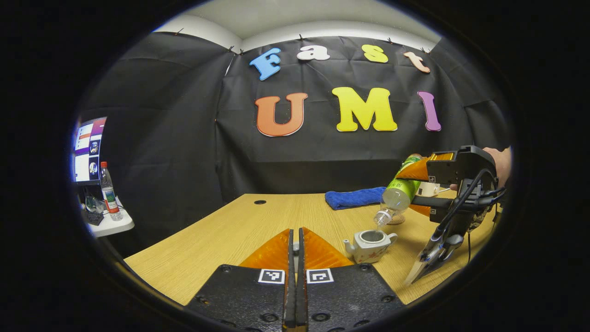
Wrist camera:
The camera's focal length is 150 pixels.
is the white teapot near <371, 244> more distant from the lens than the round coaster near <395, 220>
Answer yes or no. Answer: no
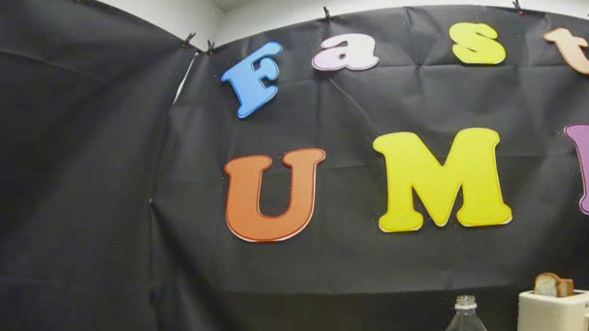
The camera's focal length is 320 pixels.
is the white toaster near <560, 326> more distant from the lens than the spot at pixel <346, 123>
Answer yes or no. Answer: no
